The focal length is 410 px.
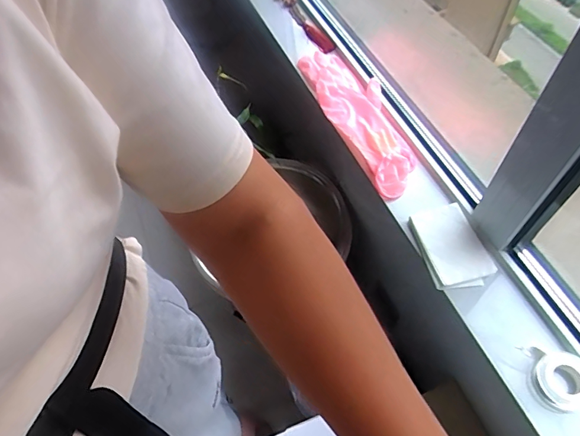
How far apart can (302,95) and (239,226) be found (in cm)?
72.9

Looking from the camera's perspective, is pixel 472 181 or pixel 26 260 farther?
pixel 472 181

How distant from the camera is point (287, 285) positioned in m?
0.26

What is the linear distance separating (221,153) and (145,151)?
1.74 inches

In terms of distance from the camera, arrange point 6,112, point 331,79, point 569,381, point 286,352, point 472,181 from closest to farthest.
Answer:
point 6,112
point 286,352
point 569,381
point 472,181
point 331,79

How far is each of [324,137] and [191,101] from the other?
706mm

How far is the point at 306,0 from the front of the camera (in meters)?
1.05

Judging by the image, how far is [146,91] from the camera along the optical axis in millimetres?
215

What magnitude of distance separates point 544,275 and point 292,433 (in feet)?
1.54

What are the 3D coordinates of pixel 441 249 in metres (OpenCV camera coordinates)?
(0.242, 0.050, 0.659)

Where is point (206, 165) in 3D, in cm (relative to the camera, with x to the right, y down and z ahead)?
(-4.9, -3.1, 24.1)

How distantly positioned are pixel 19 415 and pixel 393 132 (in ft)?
2.34

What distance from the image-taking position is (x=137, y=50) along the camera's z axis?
21.0 centimetres

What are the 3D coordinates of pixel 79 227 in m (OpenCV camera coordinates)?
(-0.099, 0.004, 0.195)

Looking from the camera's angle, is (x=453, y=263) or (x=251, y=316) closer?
(x=251, y=316)

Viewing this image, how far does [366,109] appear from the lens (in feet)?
2.70

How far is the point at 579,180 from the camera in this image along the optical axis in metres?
0.50

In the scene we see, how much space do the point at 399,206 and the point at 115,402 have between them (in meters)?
0.55

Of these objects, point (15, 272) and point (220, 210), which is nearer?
point (15, 272)

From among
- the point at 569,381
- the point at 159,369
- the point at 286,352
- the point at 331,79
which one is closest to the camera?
the point at 286,352

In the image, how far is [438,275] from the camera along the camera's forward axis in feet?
2.08

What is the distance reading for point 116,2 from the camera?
0.665 feet

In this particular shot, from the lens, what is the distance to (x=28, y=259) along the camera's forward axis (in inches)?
6.73
